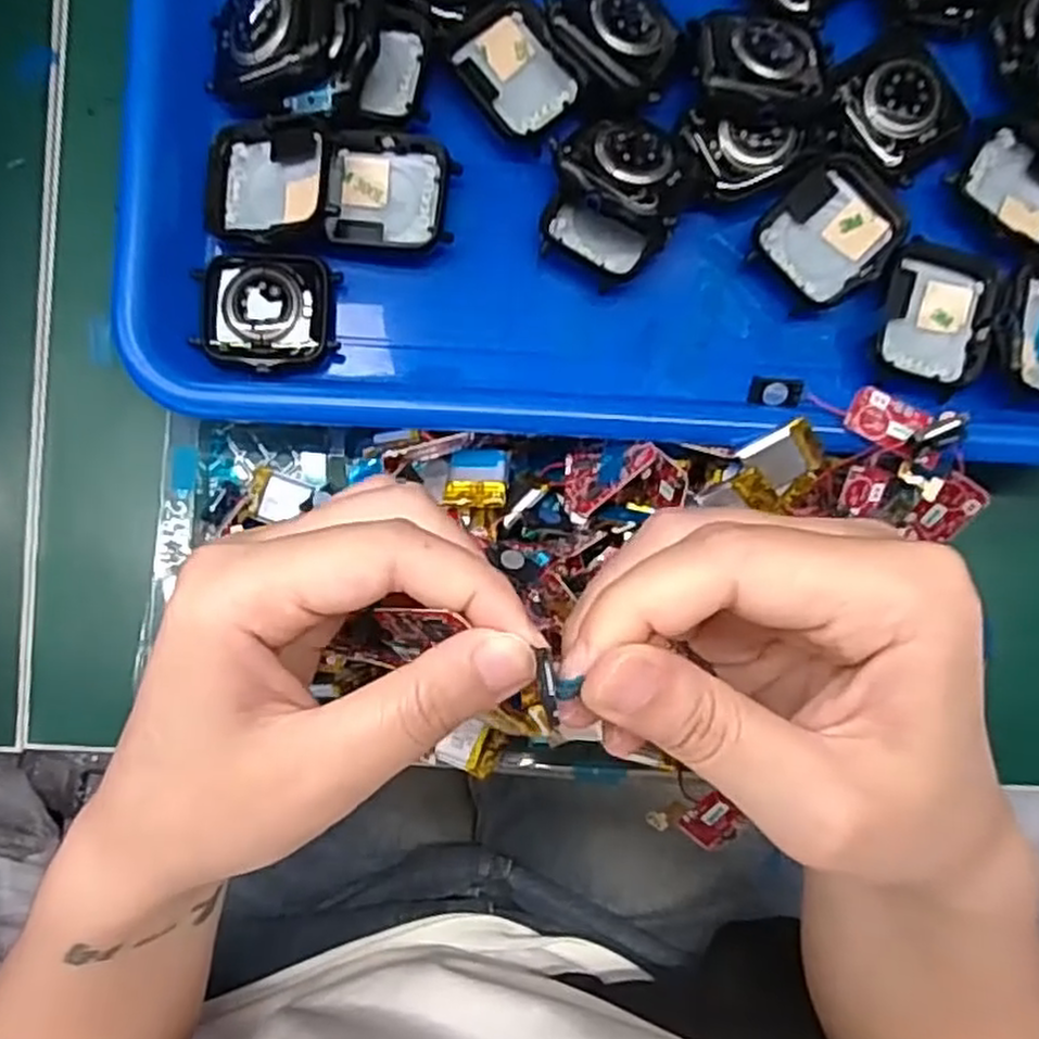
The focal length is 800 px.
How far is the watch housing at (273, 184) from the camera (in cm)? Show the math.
Opposite edges: (271, 123), (271, 247)
Actual size ~ 3.9 cm
Apparent size = 247 - 123 = 124 px
Distance = focal length * actual size / apparent size = 800 * 3.9 / 124 = 25.2 cm
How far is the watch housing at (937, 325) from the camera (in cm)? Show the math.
Opposite edges: (955, 252), (922, 383)
Actual size ~ 4.4 cm
Apparent size = sqrt((955 - 922)**2 + (383 - 252)**2) = 135 px
Distance = focal length * actual size / apparent size = 800 * 4.4 / 135 = 26.1 cm
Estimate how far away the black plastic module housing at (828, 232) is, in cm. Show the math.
Opposite edges: (783, 281), (883, 183)
Actual size ~ 4.5 cm
Apparent size = sqrt((883 - 783)**2 + (281 - 183)**2) = 140 px
Distance = focal length * actual size / apparent size = 800 * 4.5 / 140 = 25.7 cm
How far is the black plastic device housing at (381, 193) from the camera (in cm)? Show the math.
Opposite edges: (324, 192), (448, 192)
Actual size ~ 3.9 cm
Apparent size = 448 - 324 = 124 px
Distance = focal length * actual size / apparent size = 800 * 3.9 / 124 = 25.2 cm
